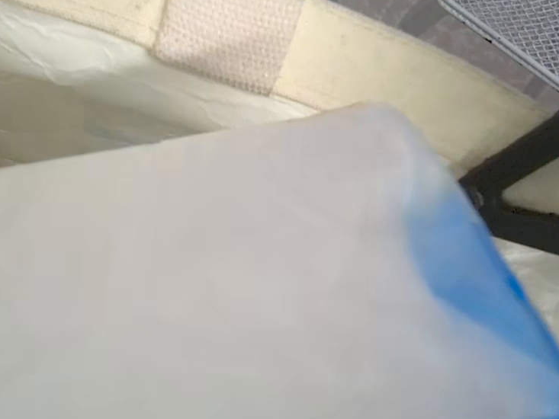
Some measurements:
> From this vantage point, how far off is point column 370, row 408?
[A] 0.11 meters [B] 0.03 meters [C] 0.05 meters [D] 0.07 meters
D
> From this vantage point, how far off is point column 49, row 39?
[A] 0.26 meters [B] 0.80 meters [C] 0.45 meters [D] 0.14 meters
D
> From this vantage point, how far off is point column 426, row 71?
[A] 0.04 meters [B] 0.02 meters [C] 0.08 meters [D] 0.16 meters
D
